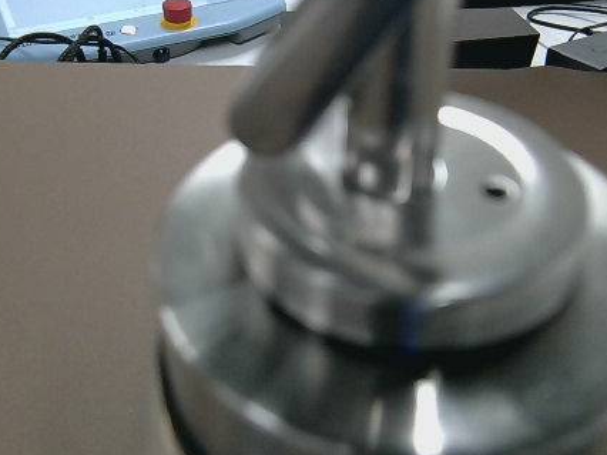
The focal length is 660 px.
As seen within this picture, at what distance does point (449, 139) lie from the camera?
0.436 feet

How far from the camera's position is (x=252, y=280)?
0.123 m

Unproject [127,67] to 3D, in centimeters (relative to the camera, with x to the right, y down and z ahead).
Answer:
(-12.0, -10.9, 44.3)

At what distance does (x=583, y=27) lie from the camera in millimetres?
717

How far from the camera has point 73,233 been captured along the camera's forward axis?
32.8cm

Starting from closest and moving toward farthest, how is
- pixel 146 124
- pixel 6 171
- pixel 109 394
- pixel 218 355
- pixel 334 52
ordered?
pixel 334 52, pixel 218 355, pixel 109 394, pixel 6 171, pixel 146 124

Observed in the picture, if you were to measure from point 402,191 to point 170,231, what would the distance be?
4.8 cm

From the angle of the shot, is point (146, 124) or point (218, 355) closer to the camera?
point (218, 355)

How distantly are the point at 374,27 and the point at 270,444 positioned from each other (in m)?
0.069

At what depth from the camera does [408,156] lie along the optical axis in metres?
0.114

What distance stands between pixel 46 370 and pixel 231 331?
184mm

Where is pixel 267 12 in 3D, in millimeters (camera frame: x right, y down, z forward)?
(-38, -224, 674)

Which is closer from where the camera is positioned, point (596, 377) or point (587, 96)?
point (596, 377)

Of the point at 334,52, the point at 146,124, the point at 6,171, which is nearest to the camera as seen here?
the point at 334,52

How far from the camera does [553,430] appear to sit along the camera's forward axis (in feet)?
0.350

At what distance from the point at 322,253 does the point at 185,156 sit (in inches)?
11.03

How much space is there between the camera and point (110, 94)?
1.376ft

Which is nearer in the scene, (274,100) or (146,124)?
(274,100)

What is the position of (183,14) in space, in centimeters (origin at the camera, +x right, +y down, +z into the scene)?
(-11.7, -20.7, 63.0)

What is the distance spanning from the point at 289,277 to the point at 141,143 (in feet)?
0.957

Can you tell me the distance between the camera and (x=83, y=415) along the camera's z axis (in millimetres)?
258

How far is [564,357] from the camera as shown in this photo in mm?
114

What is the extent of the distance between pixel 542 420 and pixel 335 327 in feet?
0.118
